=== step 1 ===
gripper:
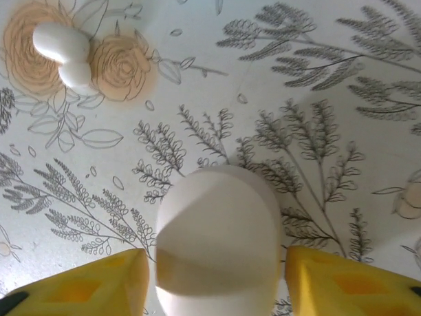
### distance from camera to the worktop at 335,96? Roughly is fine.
about 9 cm

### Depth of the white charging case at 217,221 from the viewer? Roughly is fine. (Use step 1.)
about 8 cm

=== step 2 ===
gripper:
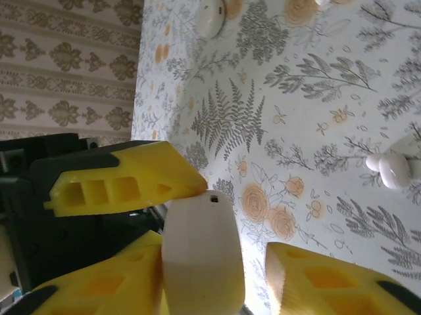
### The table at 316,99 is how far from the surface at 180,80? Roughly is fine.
about 27 cm

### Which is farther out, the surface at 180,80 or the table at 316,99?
the surface at 180,80

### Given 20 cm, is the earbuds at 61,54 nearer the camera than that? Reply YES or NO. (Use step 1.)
YES

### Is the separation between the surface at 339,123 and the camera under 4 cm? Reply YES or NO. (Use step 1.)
NO

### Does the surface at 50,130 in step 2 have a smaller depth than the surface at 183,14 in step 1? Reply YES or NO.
NO

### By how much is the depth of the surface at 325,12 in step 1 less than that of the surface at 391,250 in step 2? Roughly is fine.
7 cm

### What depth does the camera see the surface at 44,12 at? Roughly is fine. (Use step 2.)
about 59 cm

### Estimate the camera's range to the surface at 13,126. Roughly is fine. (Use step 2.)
about 62 cm

